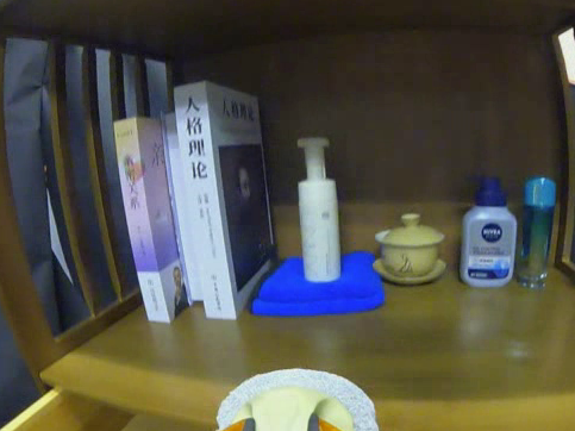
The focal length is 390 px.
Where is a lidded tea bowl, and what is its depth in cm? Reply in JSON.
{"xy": [410, 249], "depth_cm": 40.9}
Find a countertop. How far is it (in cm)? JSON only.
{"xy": [470, 361], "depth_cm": 27.3}
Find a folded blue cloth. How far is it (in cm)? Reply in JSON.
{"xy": [318, 289], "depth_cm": 39.1}
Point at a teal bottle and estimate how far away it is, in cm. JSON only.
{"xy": [537, 230], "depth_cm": 36.8}
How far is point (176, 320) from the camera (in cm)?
39.4
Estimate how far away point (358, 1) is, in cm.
31.3
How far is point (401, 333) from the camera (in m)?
0.33
